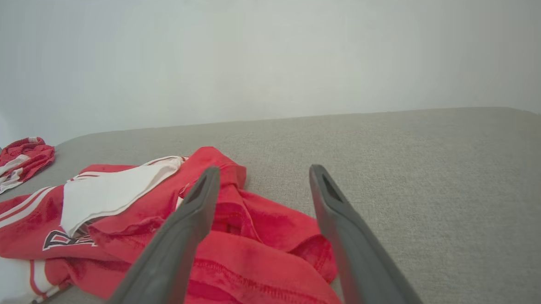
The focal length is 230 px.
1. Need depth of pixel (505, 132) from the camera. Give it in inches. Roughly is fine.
12 in.
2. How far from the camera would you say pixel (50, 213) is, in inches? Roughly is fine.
10 in.
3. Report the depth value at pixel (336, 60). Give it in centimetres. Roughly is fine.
55 cm.
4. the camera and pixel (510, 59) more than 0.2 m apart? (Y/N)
Y.
